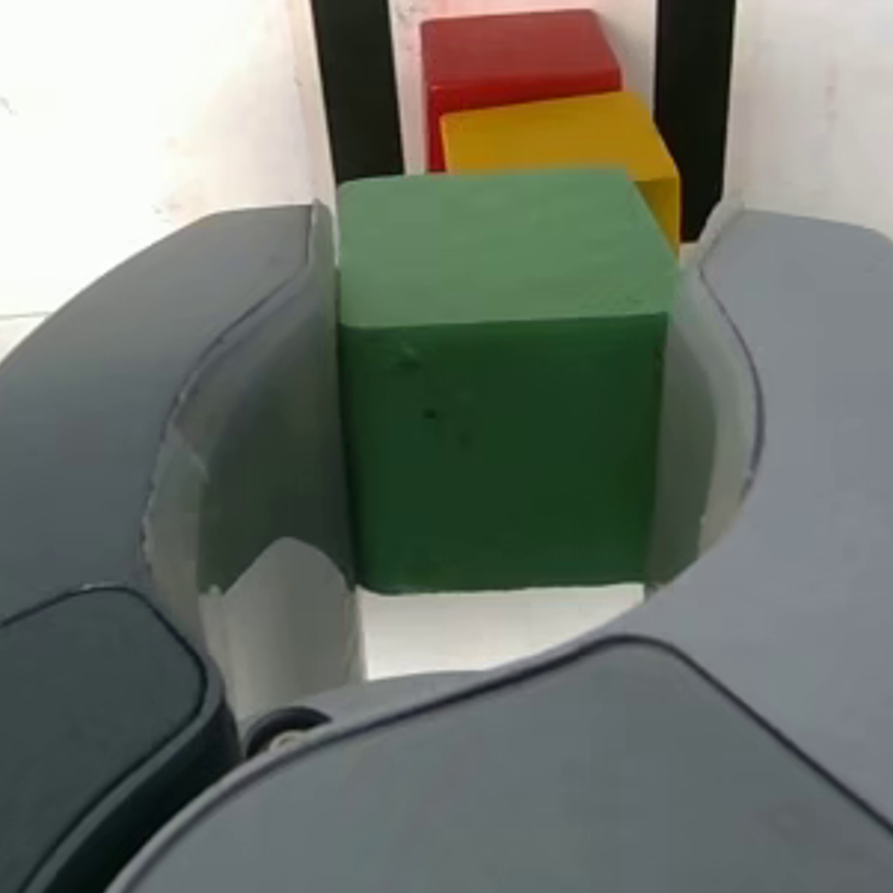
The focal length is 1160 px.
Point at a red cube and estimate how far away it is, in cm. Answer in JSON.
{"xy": [514, 57], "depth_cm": 24.5}
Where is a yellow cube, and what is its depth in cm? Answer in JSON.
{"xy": [609, 129], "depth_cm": 22.1}
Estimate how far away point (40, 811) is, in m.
0.063
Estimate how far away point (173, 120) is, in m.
0.285
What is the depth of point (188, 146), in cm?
28.9
